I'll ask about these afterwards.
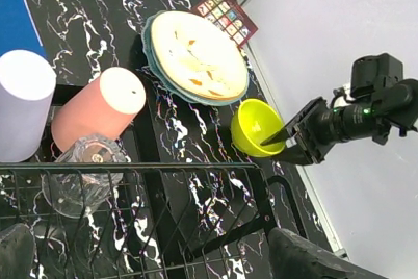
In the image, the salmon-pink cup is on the left.
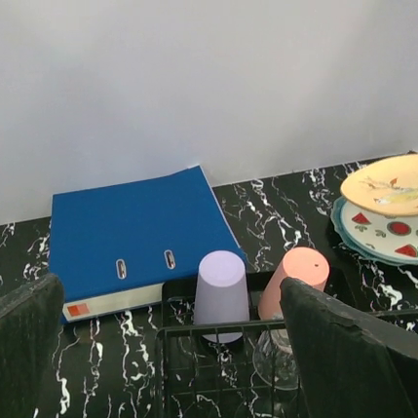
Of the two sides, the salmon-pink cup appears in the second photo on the right.
